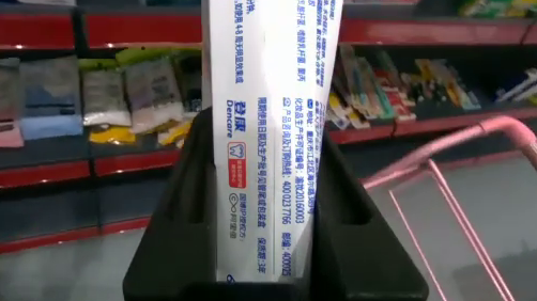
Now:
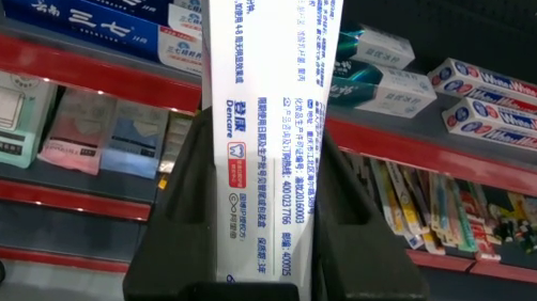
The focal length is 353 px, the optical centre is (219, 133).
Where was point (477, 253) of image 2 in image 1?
[396, 118]
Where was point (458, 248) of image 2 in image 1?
[379, 117]
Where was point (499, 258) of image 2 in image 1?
[414, 117]
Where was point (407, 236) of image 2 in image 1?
[333, 120]
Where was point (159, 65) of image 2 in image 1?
[19, 5]
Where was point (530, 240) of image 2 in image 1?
[437, 94]
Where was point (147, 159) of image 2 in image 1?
[68, 118]
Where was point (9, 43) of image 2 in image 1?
out of view
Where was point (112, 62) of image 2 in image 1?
out of view
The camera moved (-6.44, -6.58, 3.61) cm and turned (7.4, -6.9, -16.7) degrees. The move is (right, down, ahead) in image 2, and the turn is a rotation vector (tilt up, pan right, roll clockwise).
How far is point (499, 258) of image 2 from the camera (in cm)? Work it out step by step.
Same point in image 1: (414, 117)
Lens distortion: small
Corrected for the turn = (414, 117) rotated by (-7.4, 6.9, 16.7) degrees = (465, 231)
Parallax in x = 465 - 499 = -34 px
Pixels from centre = 465 - 219 = 246 px
Depth = (focal length * move right - pixels from centre * move ahead) / parallax = (353 * (-6.44) - 246 * 3.61) / (-34) = (-2273.32 - 888.06) / (-34) = -3161.38 / (-34) = 93.0 cm
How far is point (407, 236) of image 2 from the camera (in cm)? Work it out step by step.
Same point in image 1: (333, 120)
Lens distortion: small
Corrected for the turn = (333, 120) rotated by (-7.4, 6.9, 16.7) degrees = (375, 207)
Parallax in x = 375 - 407 = -32 px
Pixels from centre = 375 - 219 = 156 px
Depth = (focal length * move right - pixels from centre * move ahead) / parallax = (353 * (-6.44) - 156 * 3.61) / (-32) = (-2273.32 - 563.16) / (-32) = -2836.48 / (-32) = 88.6 cm
